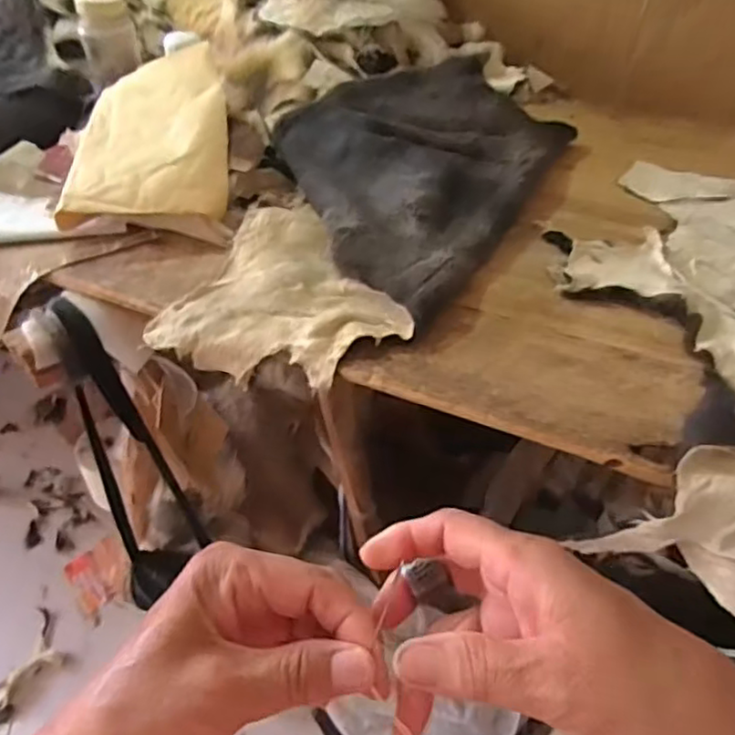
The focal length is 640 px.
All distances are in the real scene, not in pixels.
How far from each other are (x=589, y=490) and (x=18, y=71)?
1.270m

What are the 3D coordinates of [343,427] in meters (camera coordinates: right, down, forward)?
(-0.038, 0.093, 0.993)

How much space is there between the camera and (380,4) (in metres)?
0.931

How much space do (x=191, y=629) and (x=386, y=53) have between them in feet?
3.029

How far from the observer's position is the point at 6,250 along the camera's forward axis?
29.72 inches

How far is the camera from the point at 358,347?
0.622 meters

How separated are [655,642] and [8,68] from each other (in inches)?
45.75

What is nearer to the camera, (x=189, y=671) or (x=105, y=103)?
(x=189, y=671)

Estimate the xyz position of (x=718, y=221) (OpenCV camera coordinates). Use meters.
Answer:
(0.420, -0.175, 0.764)

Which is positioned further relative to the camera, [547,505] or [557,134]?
[547,505]

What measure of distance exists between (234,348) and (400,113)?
1.374 feet

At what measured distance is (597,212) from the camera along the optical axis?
0.801 m

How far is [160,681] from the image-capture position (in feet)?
0.706

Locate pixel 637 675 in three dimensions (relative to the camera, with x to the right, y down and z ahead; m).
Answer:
(0.083, 0.094, 0.196)

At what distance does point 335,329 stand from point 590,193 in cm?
42.8

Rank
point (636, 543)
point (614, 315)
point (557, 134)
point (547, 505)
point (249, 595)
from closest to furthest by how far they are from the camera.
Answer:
point (249, 595)
point (636, 543)
point (614, 315)
point (557, 134)
point (547, 505)

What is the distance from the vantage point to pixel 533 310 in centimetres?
67.2

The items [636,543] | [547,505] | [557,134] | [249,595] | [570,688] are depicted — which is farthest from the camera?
[547,505]

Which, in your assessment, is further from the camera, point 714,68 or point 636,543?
point 714,68

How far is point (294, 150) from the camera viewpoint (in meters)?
0.800

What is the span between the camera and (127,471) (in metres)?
1.019

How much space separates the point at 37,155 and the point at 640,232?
31.09 inches

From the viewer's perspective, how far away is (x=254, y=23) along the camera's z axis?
92.9cm
